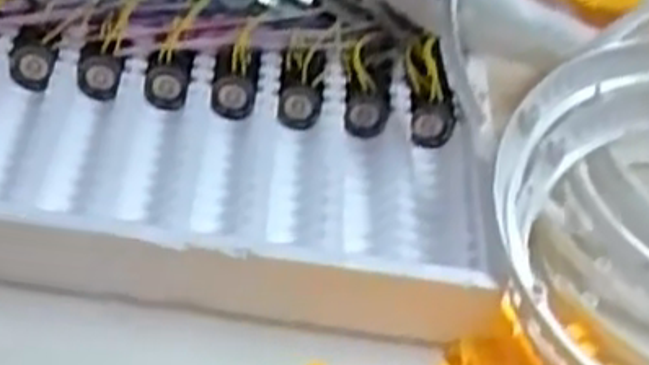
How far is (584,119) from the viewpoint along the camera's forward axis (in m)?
0.515

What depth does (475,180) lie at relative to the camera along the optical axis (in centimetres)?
51.8

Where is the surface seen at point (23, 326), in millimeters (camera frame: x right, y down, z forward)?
(-122, 58, 447)

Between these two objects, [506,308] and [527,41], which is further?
[527,41]

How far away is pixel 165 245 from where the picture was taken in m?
0.445

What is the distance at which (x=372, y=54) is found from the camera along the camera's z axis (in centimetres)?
57.4

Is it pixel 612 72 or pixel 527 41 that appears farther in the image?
pixel 527 41

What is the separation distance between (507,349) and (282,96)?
0.166 metres

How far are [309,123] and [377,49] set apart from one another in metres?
0.056

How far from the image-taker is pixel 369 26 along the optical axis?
0.583 meters

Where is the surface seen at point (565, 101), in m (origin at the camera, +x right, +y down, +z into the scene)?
(0.105, -0.035, 0.503)

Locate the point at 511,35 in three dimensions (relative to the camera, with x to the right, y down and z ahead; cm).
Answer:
(9.6, -7.6, 59.3)

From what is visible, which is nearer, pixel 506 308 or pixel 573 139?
pixel 506 308

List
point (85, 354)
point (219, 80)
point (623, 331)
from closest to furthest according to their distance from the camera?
point (85, 354), point (623, 331), point (219, 80)

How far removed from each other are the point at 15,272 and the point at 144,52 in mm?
148

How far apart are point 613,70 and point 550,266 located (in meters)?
0.092

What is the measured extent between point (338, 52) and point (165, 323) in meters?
0.182

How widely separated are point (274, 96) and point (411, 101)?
2.63 inches

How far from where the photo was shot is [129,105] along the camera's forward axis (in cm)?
55.7

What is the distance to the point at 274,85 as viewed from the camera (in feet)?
1.818

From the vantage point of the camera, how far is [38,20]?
552 mm

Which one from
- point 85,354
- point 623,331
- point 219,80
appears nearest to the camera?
point 85,354

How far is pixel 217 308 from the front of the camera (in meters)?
0.460
